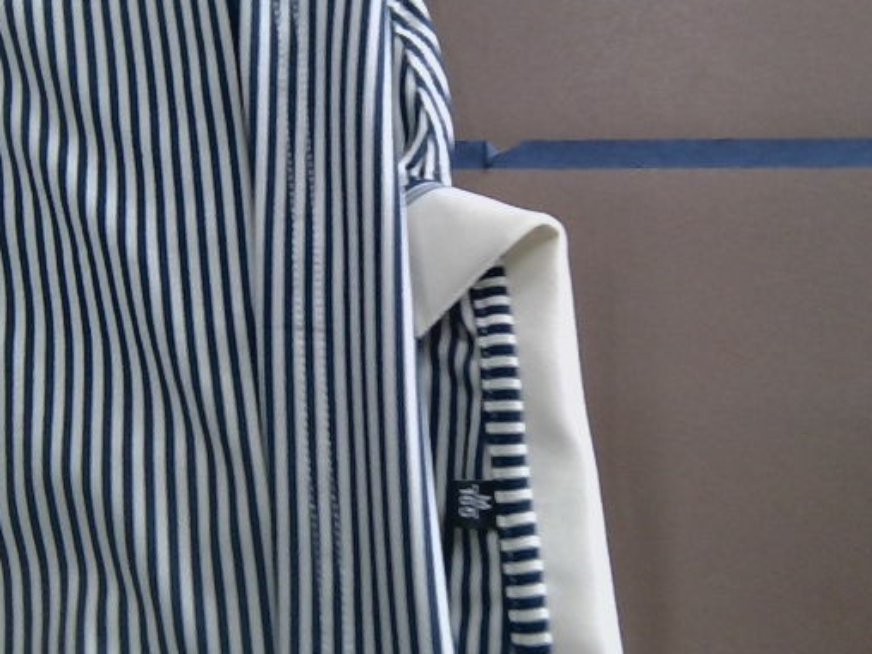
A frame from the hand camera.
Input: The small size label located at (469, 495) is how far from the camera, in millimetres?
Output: 235 millimetres.
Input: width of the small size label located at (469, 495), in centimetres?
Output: 1.3 centimetres.
